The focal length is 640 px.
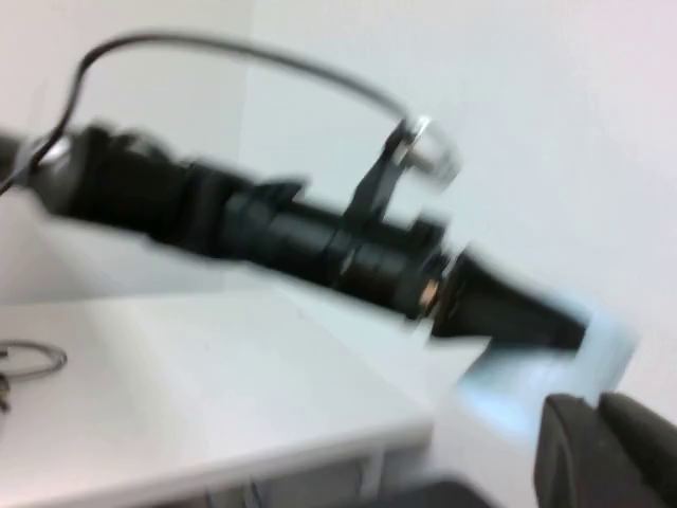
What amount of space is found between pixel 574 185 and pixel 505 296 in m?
0.333

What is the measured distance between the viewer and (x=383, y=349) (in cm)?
104.0

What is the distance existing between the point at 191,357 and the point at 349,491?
338mm

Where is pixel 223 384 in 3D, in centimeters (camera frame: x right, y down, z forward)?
(-16.6, 19.3, 99.8)

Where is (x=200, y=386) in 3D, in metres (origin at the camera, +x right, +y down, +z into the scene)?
(-0.199, 0.193, 0.984)

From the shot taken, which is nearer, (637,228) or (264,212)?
(264,212)

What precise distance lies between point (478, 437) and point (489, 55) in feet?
1.637

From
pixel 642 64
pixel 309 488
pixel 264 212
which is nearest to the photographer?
pixel 264 212

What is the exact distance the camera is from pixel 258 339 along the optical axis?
45.62 inches

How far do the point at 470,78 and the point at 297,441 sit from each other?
532 millimetres

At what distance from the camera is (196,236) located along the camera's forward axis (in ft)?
1.523

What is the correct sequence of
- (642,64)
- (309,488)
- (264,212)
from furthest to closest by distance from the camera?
(309,488), (642,64), (264,212)

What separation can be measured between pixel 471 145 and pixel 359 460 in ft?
1.581

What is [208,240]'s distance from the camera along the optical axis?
1.531ft

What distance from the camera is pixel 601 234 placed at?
0.689 m

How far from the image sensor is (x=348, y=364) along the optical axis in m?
1.098

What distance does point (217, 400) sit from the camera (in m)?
0.953

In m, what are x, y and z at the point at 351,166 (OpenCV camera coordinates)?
(0.033, -0.149, 1.000)

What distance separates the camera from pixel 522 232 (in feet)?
2.542

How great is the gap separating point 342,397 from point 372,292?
566 millimetres

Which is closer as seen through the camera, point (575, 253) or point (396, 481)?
point (575, 253)

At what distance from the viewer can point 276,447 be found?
859 mm

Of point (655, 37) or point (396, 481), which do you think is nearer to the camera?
point (655, 37)
